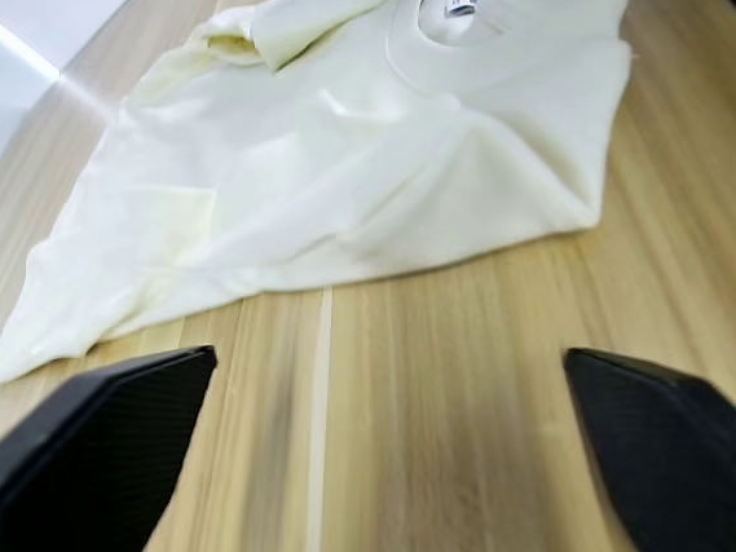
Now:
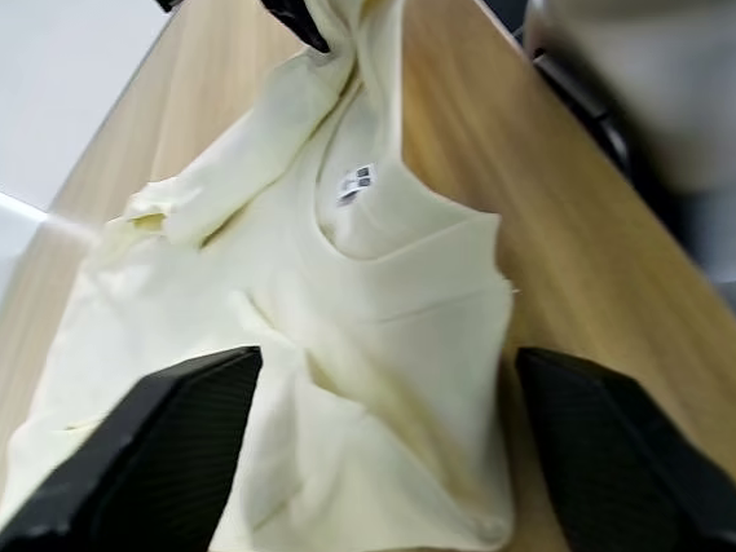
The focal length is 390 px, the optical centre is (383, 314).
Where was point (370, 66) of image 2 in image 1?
out of view
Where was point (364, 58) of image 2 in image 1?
out of view
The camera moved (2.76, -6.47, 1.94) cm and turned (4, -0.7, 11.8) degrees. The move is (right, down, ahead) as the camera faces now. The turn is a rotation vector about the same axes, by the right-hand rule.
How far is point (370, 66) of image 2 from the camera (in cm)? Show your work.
Same point in image 1: out of view, so can't triangulate
Depth by eye ≈ 16.4 cm
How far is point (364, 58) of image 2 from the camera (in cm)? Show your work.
Same point in image 1: out of view, so can't triangulate
Depth by eye ≈ 16.8 cm
